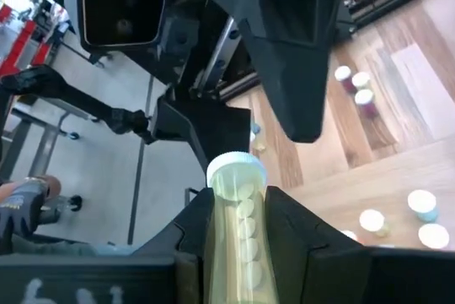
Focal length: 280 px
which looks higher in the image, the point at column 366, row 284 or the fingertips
the fingertips
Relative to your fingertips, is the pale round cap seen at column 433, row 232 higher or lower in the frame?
lower
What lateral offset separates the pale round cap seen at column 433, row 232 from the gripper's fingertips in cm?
right by 24.6 centimeters
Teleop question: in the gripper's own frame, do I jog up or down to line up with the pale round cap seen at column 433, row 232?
down
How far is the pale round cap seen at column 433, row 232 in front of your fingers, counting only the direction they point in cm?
~16.2 centimeters
